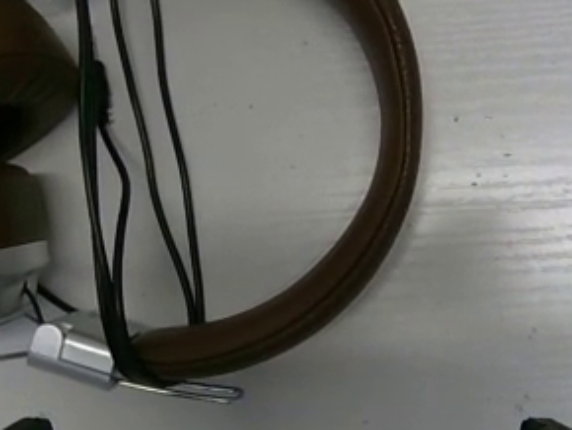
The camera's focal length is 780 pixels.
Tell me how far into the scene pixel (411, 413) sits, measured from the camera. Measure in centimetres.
Around 23.7 centimetres.
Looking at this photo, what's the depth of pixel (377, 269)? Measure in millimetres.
Around 221 millimetres.
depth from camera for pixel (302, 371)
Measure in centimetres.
Around 24.5 centimetres.
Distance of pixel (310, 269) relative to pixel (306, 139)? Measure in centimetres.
Around 4.1 centimetres.
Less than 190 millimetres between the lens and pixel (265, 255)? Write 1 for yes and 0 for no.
0
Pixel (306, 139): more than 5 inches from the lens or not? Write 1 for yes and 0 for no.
1
